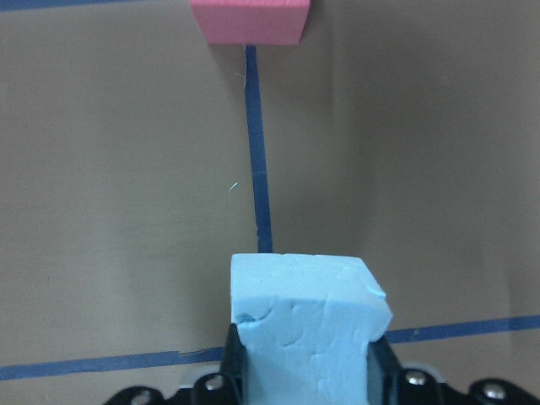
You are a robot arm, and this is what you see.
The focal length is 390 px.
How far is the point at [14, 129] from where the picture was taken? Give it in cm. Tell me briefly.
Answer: Looks like 24.8 centimetres.
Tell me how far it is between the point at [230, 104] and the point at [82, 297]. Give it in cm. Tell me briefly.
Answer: The distance is about 16.1 centimetres.
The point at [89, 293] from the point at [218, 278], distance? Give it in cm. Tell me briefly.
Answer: The distance is about 8.6 centimetres.
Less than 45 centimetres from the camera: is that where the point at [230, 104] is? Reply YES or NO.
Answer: YES
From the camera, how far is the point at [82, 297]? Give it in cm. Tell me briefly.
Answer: 26.1 centimetres from the camera.
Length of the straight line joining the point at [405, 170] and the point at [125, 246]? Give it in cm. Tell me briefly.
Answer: About 19.2 centimetres apart.
